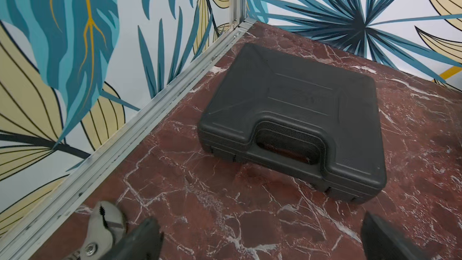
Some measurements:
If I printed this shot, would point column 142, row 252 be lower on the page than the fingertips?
Yes.
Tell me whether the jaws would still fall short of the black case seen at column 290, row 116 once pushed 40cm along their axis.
No
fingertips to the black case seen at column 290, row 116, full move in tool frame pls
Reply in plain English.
Shift 3.7cm right, 4.7cm down and 17.3cm forward.
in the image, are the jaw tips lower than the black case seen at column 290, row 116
Yes.
